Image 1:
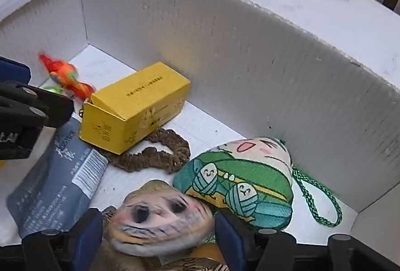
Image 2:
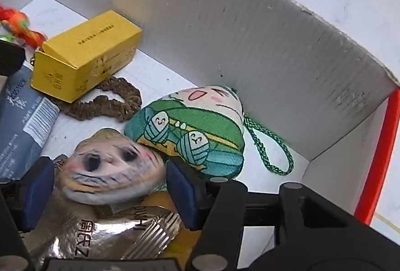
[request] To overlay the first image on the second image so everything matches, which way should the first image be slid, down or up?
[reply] up
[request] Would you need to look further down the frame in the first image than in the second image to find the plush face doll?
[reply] yes
